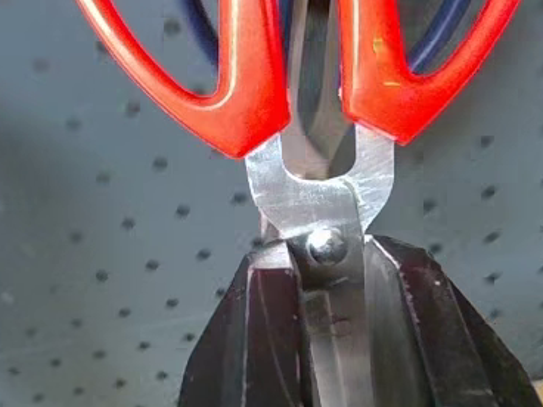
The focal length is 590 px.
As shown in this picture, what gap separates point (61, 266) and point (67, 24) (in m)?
0.115

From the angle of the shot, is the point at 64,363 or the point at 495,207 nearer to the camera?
the point at 495,207

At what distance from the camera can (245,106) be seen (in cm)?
8.9

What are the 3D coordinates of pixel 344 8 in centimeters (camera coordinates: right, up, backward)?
(1.1, 2.9, -8.6)

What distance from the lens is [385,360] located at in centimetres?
8.6

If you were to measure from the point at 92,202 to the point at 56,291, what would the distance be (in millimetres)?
60

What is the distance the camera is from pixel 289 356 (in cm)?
6.9

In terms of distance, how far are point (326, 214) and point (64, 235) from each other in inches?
7.19

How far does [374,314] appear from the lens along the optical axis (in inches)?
3.77

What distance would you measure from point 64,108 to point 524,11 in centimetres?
16.3

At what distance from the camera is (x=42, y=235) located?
0.252 meters

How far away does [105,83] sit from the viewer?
206 millimetres

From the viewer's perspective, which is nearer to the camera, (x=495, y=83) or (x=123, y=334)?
(x=495, y=83)

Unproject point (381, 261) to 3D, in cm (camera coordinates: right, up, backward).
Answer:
(1.7, -0.9, -9.2)

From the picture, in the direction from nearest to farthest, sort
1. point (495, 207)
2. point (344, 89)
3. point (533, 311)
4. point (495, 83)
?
1. point (344, 89)
2. point (495, 83)
3. point (495, 207)
4. point (533, 311)

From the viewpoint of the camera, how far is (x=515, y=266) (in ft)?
0.841

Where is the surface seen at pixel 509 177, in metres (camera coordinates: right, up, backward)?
(0.094, 0.010, -0.227)

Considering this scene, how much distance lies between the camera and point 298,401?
6.4cm

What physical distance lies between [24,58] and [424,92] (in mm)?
161

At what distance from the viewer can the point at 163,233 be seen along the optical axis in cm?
24.8

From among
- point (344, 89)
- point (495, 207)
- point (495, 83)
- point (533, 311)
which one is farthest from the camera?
point (533, 311)

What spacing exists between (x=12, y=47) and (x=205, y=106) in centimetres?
14.0
